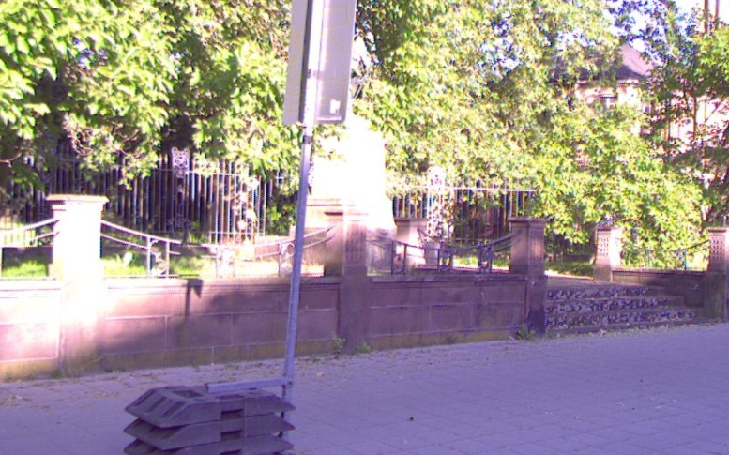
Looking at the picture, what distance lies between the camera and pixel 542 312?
11729 mm

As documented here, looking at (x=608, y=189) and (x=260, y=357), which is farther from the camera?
(x=608, y=189)

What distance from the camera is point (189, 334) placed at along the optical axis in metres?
8.65

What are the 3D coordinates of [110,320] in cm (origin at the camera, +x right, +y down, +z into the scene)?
(-220, 78, 812)

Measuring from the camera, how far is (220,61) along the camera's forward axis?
27.1 feet

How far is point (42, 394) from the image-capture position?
23.0ft

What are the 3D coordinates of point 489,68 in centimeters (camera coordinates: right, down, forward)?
(515, -627, 3825)

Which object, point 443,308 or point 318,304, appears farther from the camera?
point 443,308

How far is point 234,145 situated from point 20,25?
7.78ft

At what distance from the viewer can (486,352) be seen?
997 cm

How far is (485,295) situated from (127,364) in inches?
182

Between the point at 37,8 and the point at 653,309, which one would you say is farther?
the point at 653,309

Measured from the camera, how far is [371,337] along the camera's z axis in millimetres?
10016

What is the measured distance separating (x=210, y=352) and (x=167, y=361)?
0.46 m

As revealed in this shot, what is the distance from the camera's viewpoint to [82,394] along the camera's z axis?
7.02 metres

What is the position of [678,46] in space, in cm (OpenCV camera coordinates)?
(697, -385, 2052)

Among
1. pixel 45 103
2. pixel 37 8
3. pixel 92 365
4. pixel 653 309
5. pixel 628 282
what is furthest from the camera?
pixel 628 282

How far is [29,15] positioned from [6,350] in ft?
9.07

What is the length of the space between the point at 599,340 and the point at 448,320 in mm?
2037

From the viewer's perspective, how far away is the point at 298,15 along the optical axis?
549 cm

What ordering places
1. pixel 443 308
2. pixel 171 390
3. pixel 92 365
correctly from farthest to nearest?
pixel 443 308 > pixel 92 365 > pixel 171 390

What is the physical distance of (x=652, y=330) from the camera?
1267cm

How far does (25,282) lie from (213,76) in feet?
7.74
